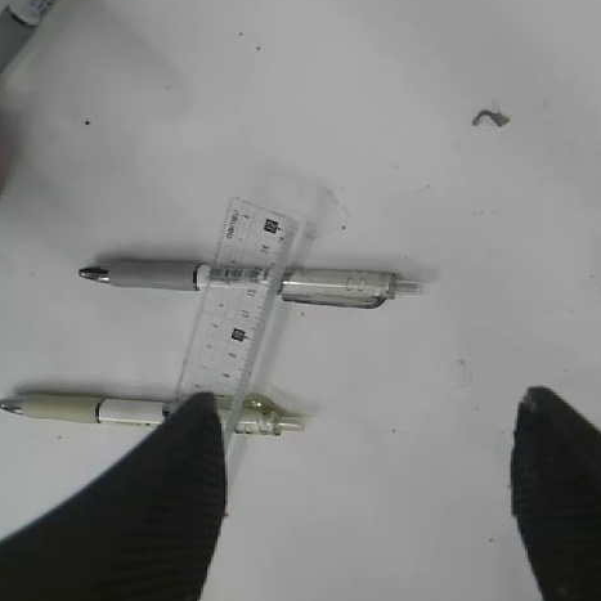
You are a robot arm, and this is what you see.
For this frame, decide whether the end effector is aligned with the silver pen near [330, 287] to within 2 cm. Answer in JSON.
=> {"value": false}
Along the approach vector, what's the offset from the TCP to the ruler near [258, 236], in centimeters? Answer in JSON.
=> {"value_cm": 15.3}
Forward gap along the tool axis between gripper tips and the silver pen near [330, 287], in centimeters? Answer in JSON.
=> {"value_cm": 13.6}
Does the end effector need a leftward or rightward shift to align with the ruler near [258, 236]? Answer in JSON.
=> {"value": "left"}
